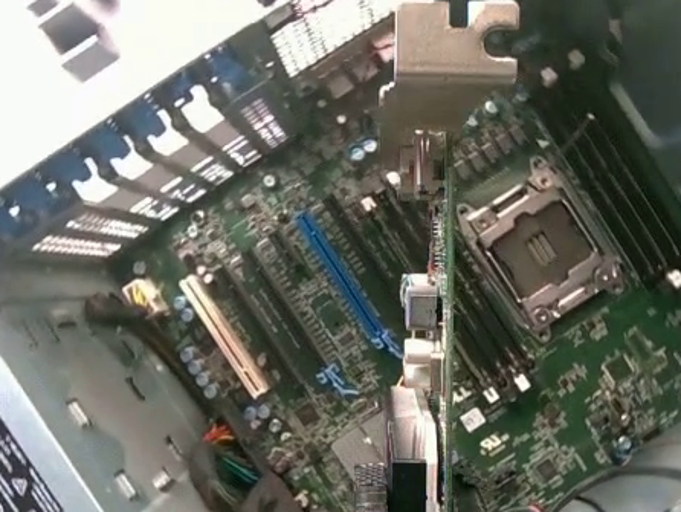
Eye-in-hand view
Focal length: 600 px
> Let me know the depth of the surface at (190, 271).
Estimated at 0.392 m.
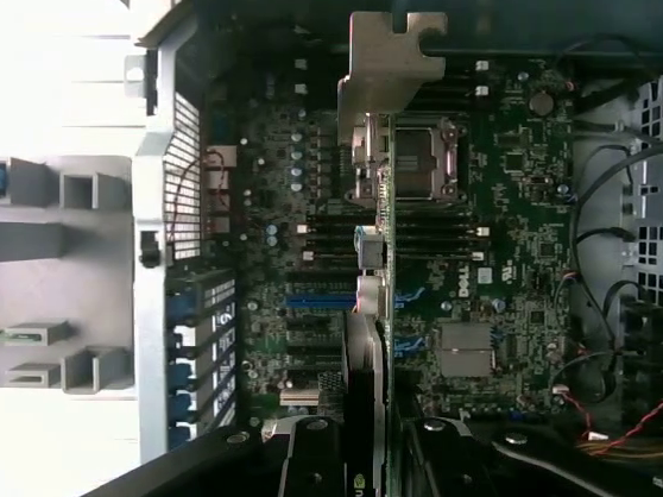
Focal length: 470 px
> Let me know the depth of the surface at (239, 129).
Estimated at 0.395 m.
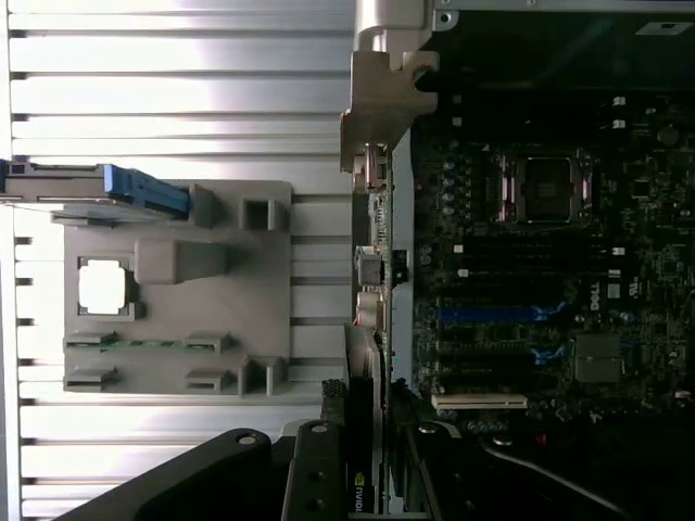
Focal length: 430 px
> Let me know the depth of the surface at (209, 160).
Estimated at 0.415 m.
